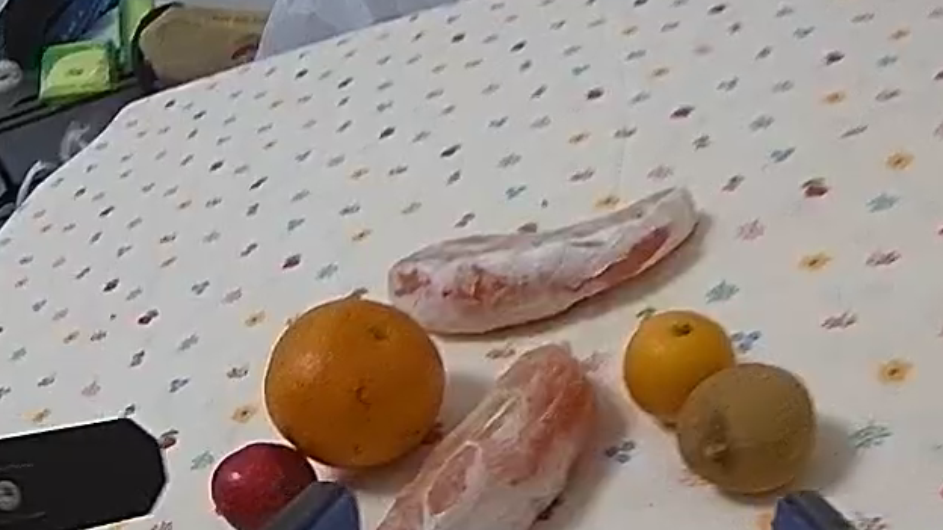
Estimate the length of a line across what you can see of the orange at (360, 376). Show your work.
True size ≈ 4.0 cm
Edges: (294, 444), (414, 323)
Size in pixels = √((414 − 294)² + (444 − 323)²) = 170 px
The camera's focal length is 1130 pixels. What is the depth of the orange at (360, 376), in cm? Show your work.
Depth = focal length × true size / size in pixels = 1130 × 4.0 / 170 = 26.6 cm
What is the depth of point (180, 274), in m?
0.40
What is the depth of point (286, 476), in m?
0.25
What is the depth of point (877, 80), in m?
0.35
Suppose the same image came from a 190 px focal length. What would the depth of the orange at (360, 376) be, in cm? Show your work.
Depth = focal length × true size / size in pixels = 190 × 4.0 / 170 = 4.5 cm
